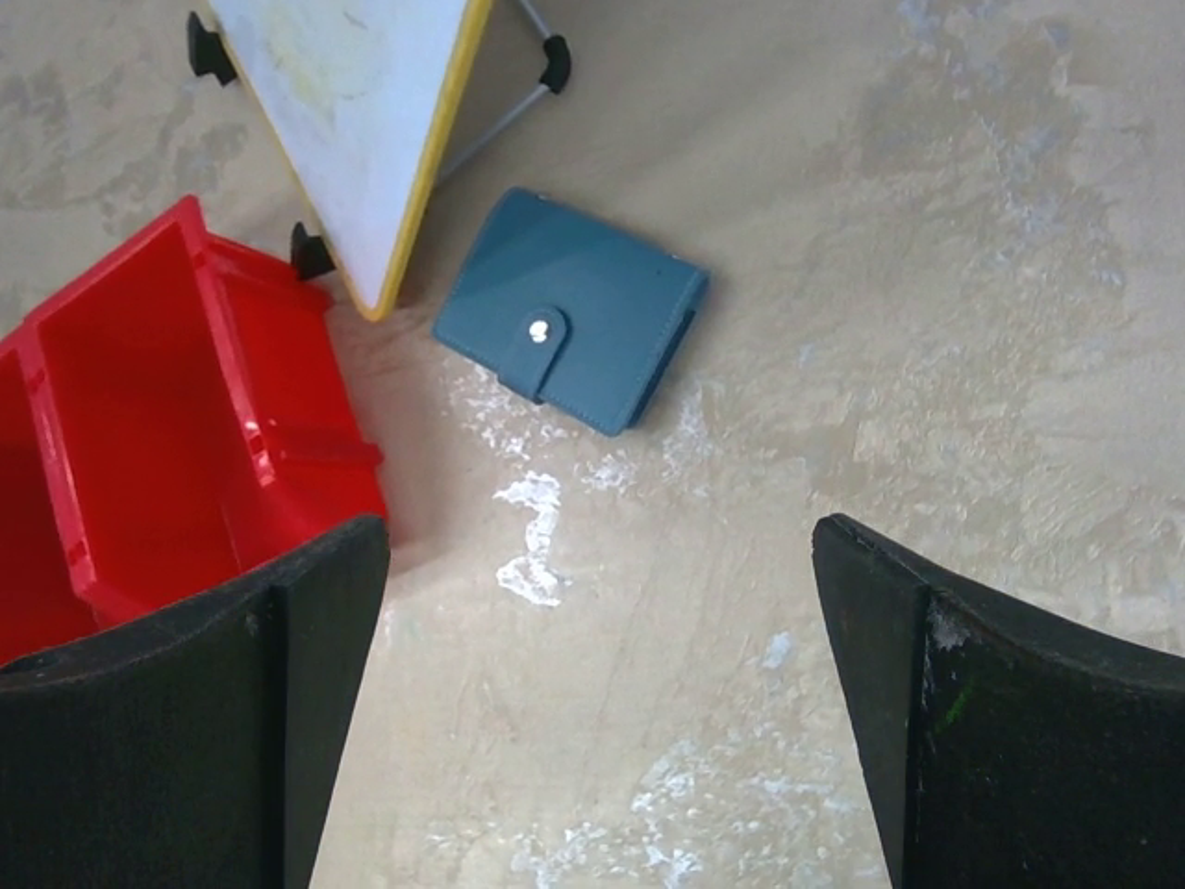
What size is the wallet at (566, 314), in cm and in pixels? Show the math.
Actual span ≈ 8.0 cm
Endpoints: (527, 396), (610, 226)
Apparent span = √((610 − 527)² + (396 − 226)²) = 189 px
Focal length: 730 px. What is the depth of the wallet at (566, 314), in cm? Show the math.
Distance = focal length × actual span / apparent span = 730 × 8.0 / 189 = 30.9 cm
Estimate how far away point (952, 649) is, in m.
0.091
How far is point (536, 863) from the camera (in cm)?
32.1
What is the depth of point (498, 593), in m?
0.335
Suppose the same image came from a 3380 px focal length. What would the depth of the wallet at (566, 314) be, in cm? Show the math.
Distance = focal length × actual span / apparent span = 3380 × 8.0 / 189 = 143.1 cm
